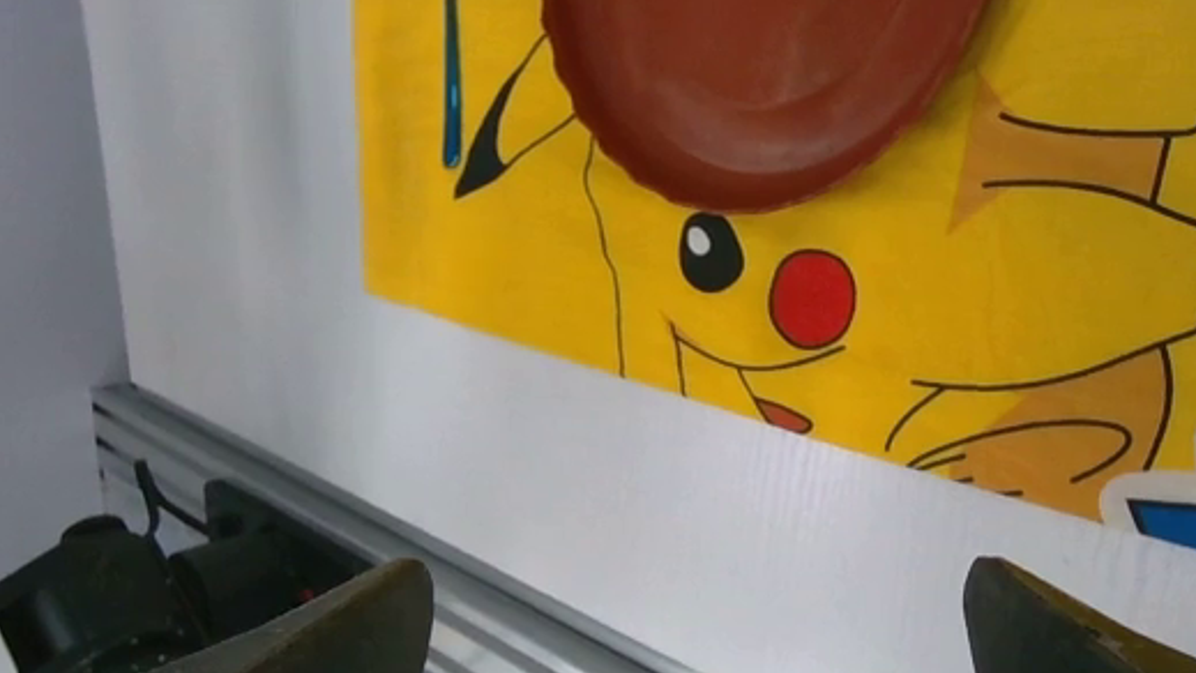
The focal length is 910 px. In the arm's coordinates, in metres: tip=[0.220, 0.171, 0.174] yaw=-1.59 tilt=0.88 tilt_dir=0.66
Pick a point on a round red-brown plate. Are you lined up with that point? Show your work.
Round red-brown plate: pixel (752, 38)
Going straight down, the gripper lands at: (1022, 424)
Error right in the picture ≈ -0.097 m
Error up in the picture ≈ 0.120 m
Picture right, in the arm's axes = (cos(yaw), sin(yaw)) = (cos(-1.59), sin(-1.59)) = (-0.019, -1.000)
Picture up, in the arm's axes = (-sin(yaw), cos(yaw)) = (1.000, -0.019)
Move = error right * picture right + error up * picture up = -0.097 * (-0.019, -1.000) + 0.120 * (1.000, -0.019) = (0.122, 0.095) m
New position = tip + move = (0.220, 0.171) + (0.122, 0.095) = (0.342, 0.266) m
Distance to move = sqrt(0.122^2 + 0.095^2) = 0.155 m
Lined up (within 0.02 m)? 0.155 >= 0.02, so no
